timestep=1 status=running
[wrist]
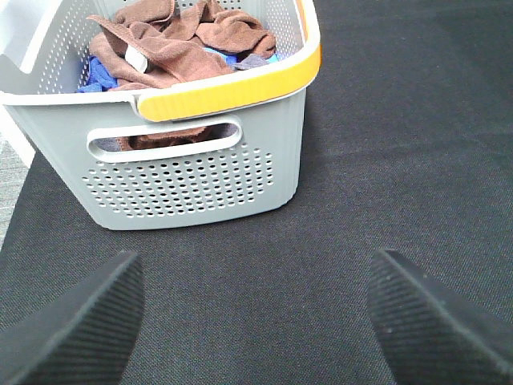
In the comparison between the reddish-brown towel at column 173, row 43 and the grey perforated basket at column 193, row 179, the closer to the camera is the grey perforated basket.
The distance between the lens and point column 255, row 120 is 0.318 m.
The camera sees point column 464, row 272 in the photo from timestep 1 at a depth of 0.377 m.
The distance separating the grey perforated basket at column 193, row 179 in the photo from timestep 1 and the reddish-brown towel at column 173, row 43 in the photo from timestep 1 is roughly 0.171 m.
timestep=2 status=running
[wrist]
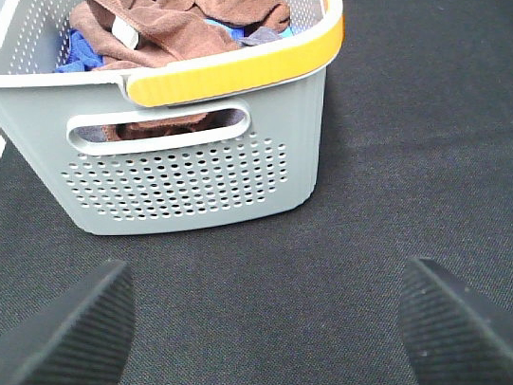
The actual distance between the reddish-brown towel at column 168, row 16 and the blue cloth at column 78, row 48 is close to 0.119 m.
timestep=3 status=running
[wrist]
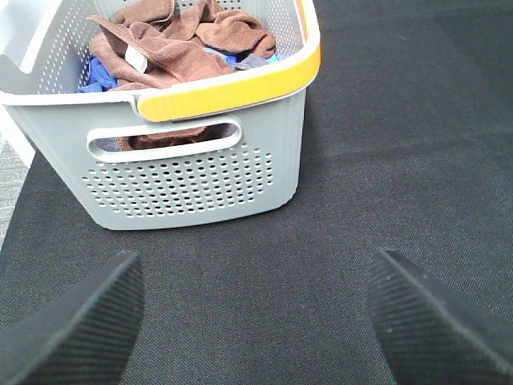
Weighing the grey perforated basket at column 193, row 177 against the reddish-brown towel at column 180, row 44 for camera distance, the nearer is the grey perforated basket.
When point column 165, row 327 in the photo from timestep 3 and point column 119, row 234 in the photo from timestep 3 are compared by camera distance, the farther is point column 119, row 234 in the photo from timestep 3.
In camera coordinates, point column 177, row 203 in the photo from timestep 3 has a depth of 0.387 m.
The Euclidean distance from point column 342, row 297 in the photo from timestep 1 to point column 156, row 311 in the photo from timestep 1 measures 0.174 m.
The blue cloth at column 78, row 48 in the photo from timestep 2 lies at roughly 0.488 m from the camera.
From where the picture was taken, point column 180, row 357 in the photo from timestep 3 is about 0.344 m away.
